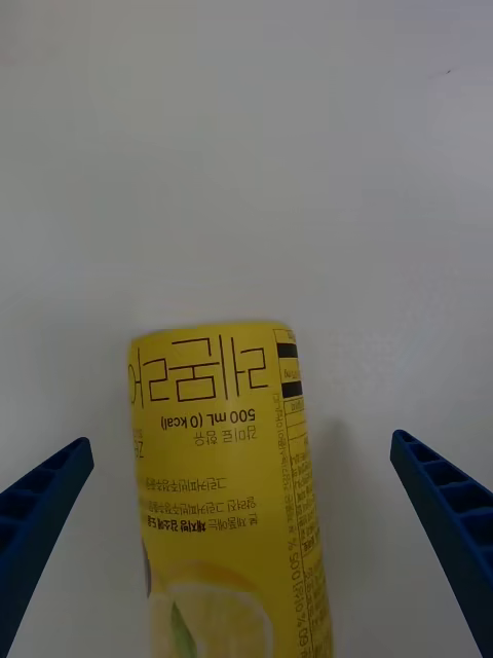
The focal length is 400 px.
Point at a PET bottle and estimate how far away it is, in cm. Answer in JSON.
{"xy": [221, 494], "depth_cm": 12.0}
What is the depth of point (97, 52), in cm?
21.0
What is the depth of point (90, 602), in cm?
17.7
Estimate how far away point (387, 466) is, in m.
0.17
